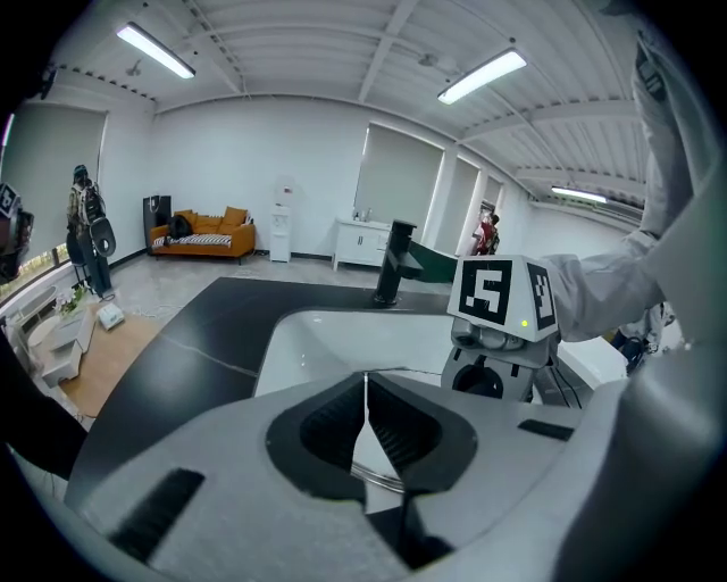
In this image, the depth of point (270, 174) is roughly 86.0 in.
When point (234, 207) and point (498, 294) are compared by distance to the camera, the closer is point (498, 294).
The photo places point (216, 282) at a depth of 12.4 in.
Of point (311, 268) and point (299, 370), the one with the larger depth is point (311, 268).
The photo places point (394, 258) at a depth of 10.8 in.
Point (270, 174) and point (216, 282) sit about 110.7 in from each other.
